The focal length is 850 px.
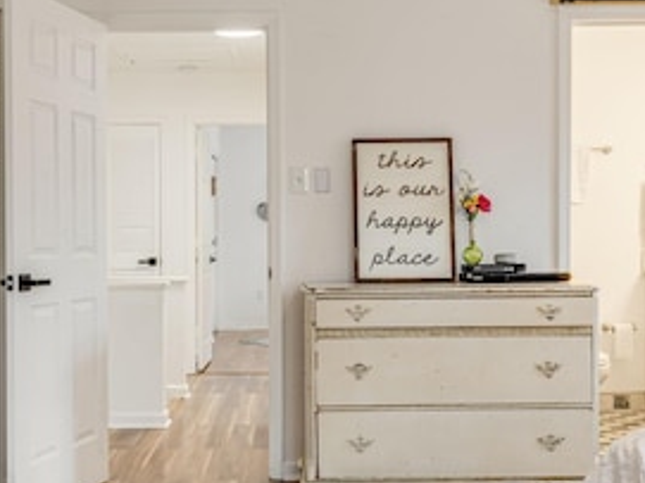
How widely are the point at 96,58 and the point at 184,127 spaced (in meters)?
2.52

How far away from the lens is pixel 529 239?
13.2ft

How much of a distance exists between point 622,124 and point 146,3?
3.30 meters

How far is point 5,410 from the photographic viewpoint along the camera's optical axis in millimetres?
3479

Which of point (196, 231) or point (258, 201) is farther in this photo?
point (258, 201)

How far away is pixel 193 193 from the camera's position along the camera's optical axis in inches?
250

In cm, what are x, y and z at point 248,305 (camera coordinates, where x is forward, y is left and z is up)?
(996, 88, -75)

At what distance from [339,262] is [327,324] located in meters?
0.52

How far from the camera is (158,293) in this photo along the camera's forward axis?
4863 mm

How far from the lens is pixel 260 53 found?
18.5 ft

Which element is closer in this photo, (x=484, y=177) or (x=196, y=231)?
(x=484, y=177)

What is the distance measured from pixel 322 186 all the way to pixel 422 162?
1.54ft

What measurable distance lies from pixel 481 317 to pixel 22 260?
1849 millimetres

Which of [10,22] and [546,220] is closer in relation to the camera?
[10,22]

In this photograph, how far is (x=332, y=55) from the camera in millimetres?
3960

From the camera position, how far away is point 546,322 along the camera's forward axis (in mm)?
3562

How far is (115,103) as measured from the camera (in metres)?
6.30

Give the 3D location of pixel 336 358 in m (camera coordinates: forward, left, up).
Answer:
(3.50, -0.05, -0.48)

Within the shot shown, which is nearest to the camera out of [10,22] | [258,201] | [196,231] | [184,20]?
[10,22]

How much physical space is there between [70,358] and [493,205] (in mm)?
2022

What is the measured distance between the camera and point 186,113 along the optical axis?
6.31m

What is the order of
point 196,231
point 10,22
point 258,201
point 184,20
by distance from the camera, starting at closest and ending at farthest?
point 10,22, point 184,20, point 196,231, point 258,201

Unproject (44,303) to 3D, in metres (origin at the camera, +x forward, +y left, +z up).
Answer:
(3.36, 1.12, -0.25)
